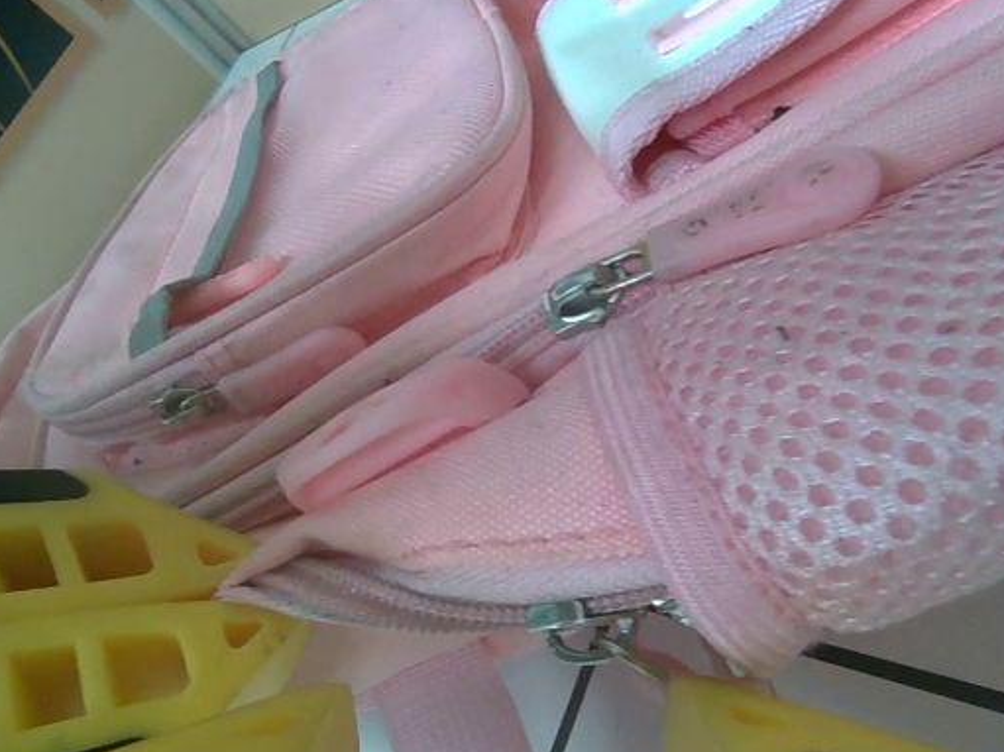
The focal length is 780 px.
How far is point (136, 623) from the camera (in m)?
0.11
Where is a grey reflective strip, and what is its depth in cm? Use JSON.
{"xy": [150, 328], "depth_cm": 17.7}
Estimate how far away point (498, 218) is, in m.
0.16
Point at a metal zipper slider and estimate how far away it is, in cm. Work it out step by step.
Location: (578, 303)
Edges: (547, 313), (652, 274)
Size in pixels = sqrt((652 - 547)**2 + (313 - 274)**2) = 112 px
Physical size ~ 1.7 cm
Depth = focal length * physical size / size in pixels = 780 * 1.7 / 112 = 11.8 cm
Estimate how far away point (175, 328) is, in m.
0.17
